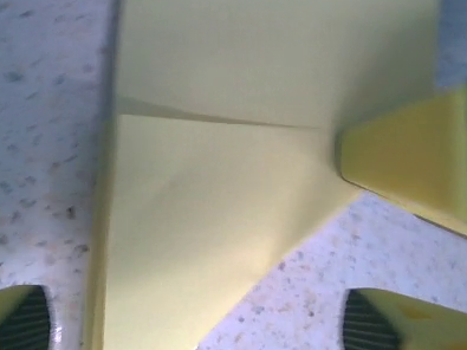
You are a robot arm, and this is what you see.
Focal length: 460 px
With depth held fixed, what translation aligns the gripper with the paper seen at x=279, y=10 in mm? Needs 28 mm right and 41 mm up to point at the paper seen at x=279, y=10.
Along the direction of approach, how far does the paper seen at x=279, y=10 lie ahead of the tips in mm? Approx. 95 mm.
